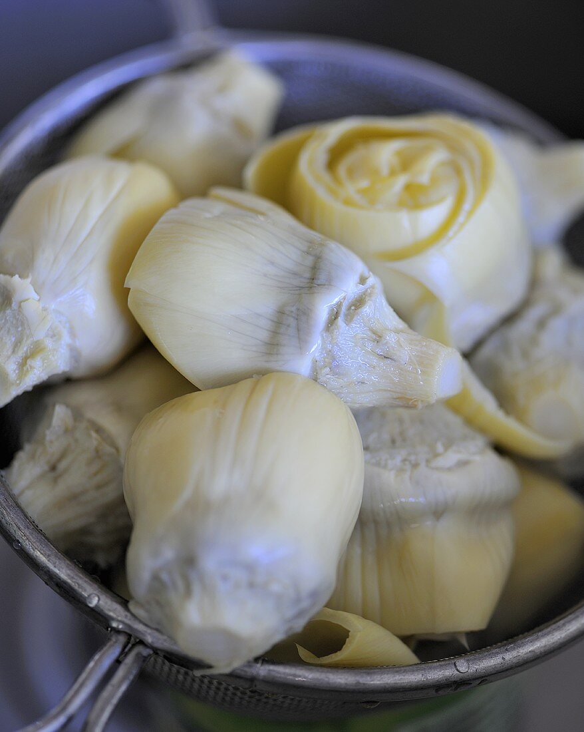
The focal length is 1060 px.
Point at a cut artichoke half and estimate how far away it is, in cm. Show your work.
Pixel: (278, 305)
Opposite edges: (140, 249), (459, 384)
Size in pixels = √((459 − 140)² + (384 − 249)²) = 346 px
Real size ≈ 5.2 cm
Distance = focal length × real size / size in pixels = 1060 × 5.2 / 346 = 15.9 cm
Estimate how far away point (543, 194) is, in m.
0.215
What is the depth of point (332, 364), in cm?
15.9
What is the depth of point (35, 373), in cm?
16.0
